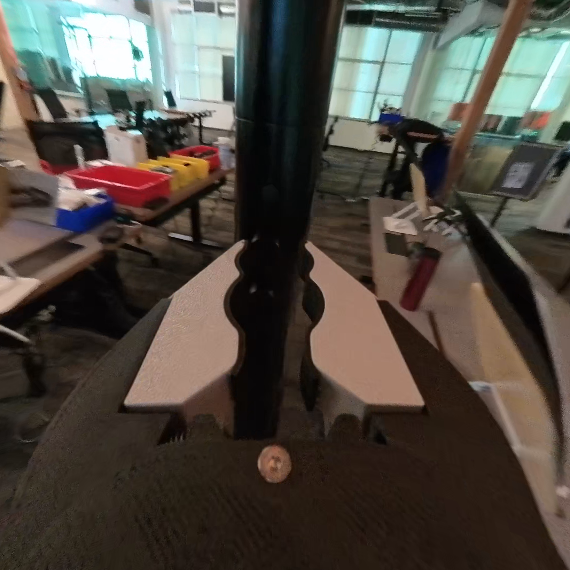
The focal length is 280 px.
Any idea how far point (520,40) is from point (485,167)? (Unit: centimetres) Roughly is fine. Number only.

183

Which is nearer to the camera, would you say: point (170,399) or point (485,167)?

point (170,399)

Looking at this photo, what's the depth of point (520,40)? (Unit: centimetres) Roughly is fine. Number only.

421

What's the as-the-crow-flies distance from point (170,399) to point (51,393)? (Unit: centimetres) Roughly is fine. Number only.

176

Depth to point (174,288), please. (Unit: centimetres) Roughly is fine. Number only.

208

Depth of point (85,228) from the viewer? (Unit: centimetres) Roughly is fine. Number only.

115

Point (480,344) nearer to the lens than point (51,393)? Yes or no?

yes

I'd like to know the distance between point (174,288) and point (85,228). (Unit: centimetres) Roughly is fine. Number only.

96

